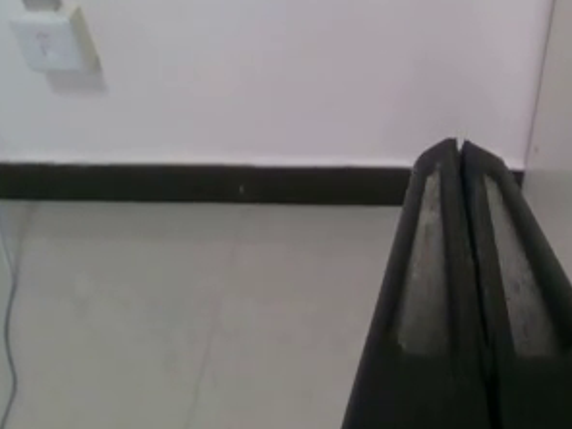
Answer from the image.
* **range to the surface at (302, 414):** 66.3 cm
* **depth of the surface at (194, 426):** 67.5 cm
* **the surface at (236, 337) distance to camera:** 73.2 cm
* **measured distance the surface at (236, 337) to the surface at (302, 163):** 22.6 cm
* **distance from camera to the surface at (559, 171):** 58.5 cm
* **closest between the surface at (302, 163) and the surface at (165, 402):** the surface at (165, 402)
